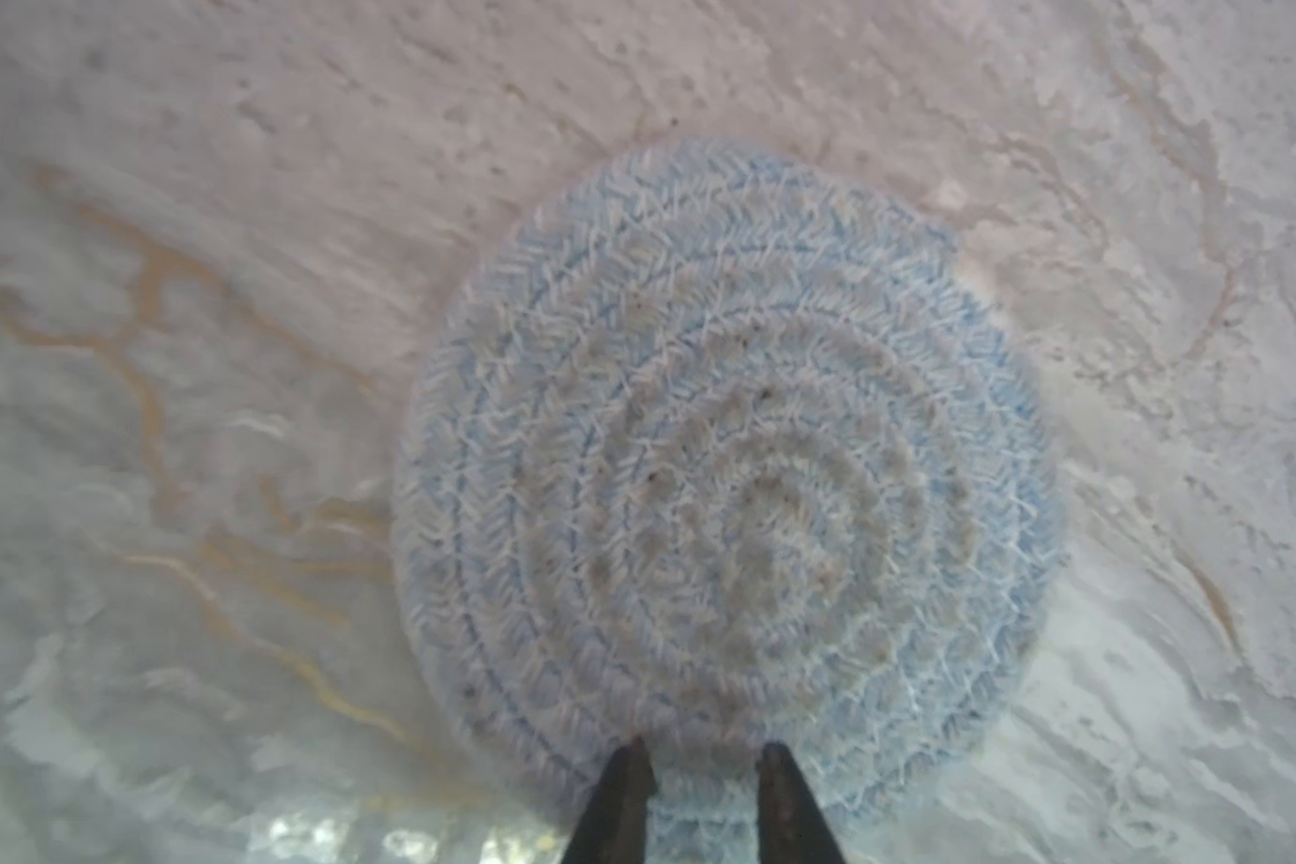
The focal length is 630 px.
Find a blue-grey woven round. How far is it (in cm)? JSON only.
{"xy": [724, 538], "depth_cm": 9.8}
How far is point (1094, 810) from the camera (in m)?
0.12
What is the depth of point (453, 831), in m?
0.10
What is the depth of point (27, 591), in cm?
8.4
